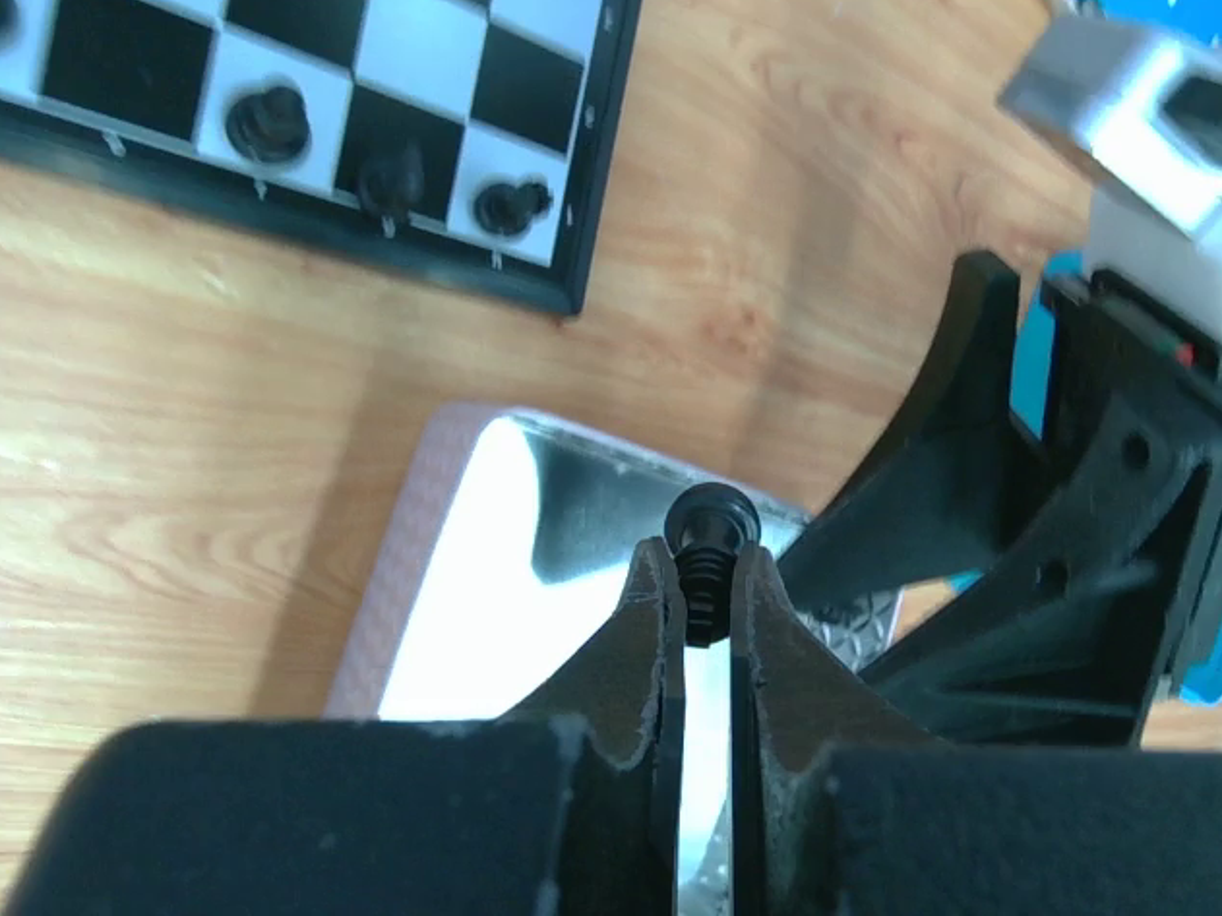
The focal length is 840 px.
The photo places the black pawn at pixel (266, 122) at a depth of 21 centimeters.
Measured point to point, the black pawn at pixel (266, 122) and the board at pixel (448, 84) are 5 centimeters apart.
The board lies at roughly 24 centimeters from the camera.
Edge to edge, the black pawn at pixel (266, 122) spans 2 centimeters.
